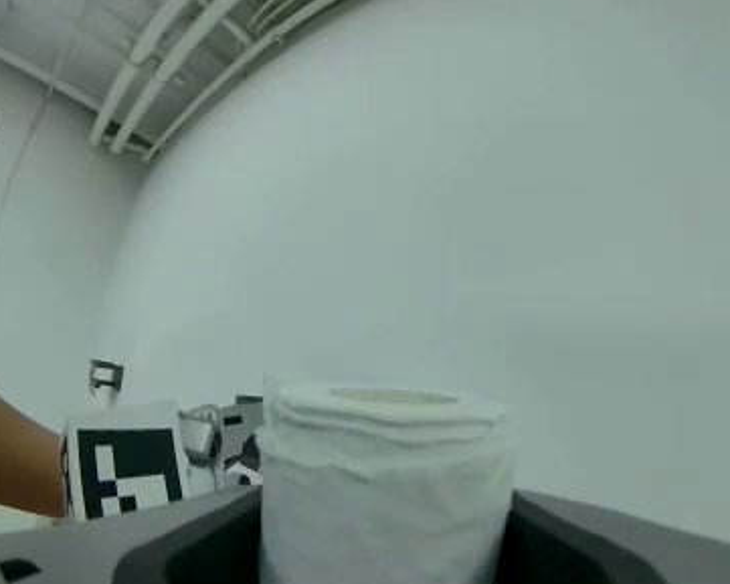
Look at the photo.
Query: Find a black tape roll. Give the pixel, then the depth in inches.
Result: not in the image
Query: Point to the roll.
Result: column 383, row 570
